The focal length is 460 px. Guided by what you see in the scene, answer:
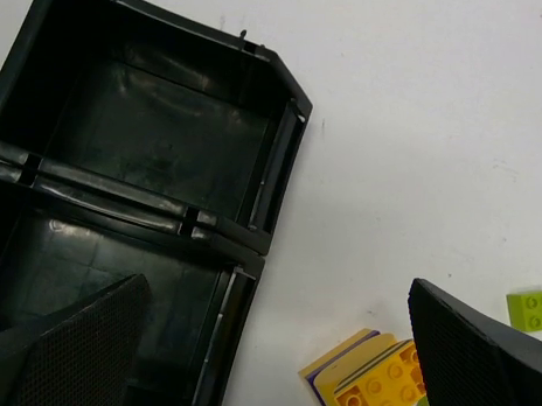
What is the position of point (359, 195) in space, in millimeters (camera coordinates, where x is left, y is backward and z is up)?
(-72, -370, 6)

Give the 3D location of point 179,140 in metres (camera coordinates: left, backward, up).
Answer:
(0.068, -0.349, 0.046)

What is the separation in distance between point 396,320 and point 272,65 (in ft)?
0.70

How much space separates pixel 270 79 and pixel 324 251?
13.4 cm

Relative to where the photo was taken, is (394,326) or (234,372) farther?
(394,326)

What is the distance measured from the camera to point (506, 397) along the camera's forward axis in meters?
0.08

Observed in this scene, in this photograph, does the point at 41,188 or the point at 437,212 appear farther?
the point at 437,212

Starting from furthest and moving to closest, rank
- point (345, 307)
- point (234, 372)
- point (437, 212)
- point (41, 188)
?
point (437, 212) → point (345, 307) → point (234, 372) → point (41, 188)

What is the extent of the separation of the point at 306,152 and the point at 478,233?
0.16m

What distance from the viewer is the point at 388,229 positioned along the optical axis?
36.8 centimetres

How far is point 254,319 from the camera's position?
0.34 metres

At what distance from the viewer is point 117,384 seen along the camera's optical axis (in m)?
0.13

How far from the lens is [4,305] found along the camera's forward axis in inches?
12.02

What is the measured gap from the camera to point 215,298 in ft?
0.98

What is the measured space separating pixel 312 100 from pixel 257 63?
0.293 ft

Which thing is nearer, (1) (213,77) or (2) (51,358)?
(2) (51,358)

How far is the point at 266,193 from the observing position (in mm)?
316

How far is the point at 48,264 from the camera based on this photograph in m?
0.32

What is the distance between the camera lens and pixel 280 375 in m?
0.33

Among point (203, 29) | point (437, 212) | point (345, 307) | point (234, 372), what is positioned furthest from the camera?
point (437, 212)

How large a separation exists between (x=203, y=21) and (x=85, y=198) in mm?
192

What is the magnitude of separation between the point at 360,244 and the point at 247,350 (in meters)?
0.12

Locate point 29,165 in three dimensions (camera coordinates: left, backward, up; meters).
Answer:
(0.130, -0.253, 0.020)
